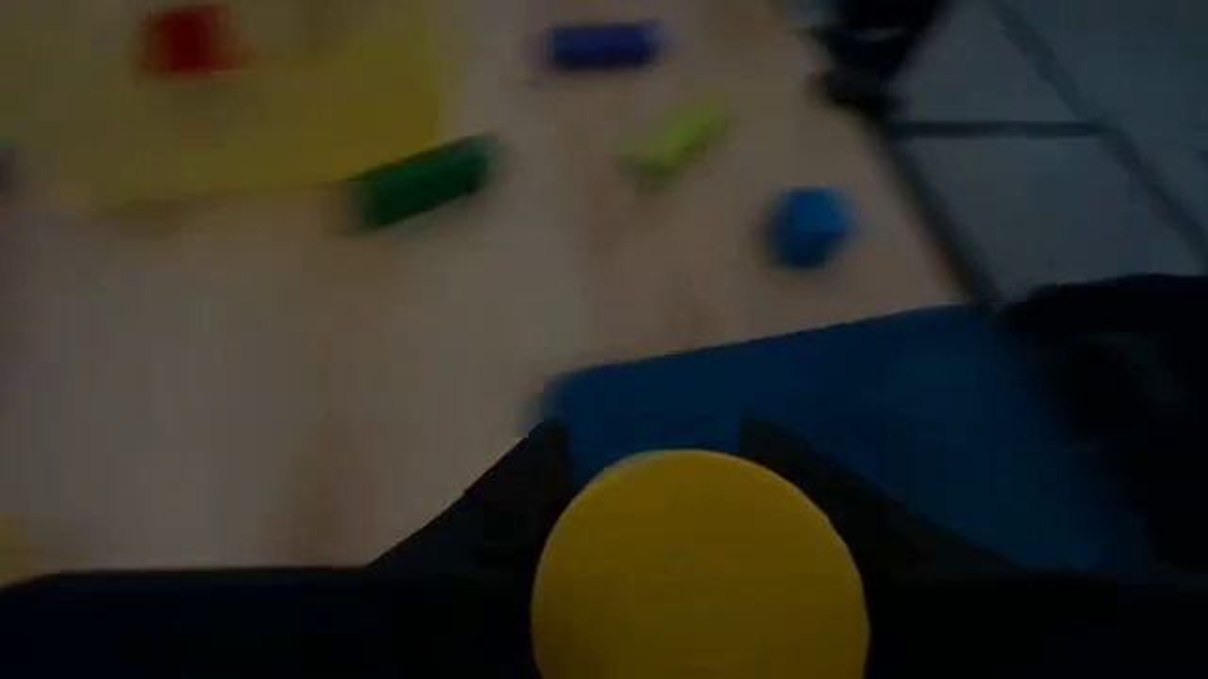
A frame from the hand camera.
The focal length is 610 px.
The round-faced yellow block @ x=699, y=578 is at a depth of 59mm.
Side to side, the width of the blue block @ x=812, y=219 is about 40mm.
